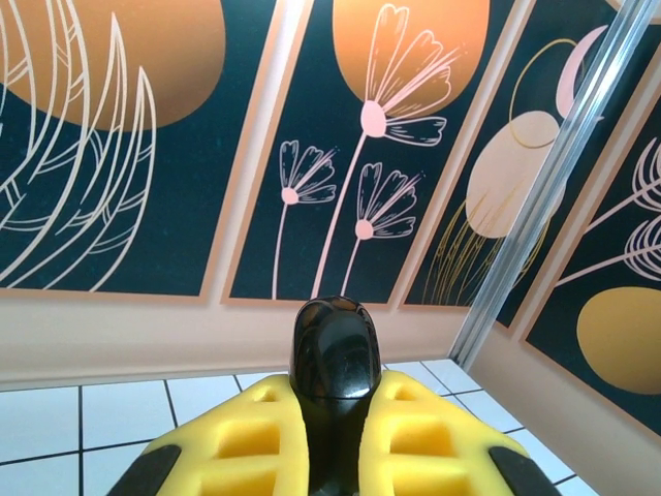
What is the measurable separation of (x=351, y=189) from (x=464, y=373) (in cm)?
48.7

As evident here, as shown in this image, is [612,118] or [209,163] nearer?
[209,163]

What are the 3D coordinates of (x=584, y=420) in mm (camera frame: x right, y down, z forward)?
(459, 305, 727)

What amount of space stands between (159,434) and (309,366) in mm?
472

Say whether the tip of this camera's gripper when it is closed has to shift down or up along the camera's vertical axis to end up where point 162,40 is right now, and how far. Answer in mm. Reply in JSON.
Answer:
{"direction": "up", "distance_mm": 250}

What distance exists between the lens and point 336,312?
94 mm

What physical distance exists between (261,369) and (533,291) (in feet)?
1.854

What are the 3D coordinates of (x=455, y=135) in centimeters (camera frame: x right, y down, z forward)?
(20.8, -18.6, 66.3)

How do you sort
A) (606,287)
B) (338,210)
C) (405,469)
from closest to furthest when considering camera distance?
(405,469) < (338,210) < (606,287)

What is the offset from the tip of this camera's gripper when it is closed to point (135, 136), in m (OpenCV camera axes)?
(-0.212, -0.158, 0.350)

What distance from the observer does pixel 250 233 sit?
1.840ft

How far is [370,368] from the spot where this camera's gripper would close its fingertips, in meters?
0.014

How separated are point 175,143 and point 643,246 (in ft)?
2.456

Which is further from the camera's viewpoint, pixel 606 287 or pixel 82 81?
pixel 606 287

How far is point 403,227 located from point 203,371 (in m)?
0.392

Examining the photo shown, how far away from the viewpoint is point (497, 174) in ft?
2.470

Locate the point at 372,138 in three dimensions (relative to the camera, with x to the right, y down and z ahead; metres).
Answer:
(0.063, -0.161, 0.589)

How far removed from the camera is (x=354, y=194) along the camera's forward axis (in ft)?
2.024

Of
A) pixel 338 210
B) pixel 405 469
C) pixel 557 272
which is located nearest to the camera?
pixel 405 469

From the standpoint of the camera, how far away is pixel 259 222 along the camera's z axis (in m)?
0.561

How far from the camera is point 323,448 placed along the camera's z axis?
0.062 m

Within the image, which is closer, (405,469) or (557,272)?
(405,469)

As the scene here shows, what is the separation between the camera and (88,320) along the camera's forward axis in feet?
1.656

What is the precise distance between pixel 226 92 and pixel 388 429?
0.468 meters

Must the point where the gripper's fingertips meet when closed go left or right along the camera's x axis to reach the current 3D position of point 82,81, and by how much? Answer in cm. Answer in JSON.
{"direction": "left", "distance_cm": 24.5}

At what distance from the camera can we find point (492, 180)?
754 mm

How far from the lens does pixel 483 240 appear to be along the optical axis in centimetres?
82.1
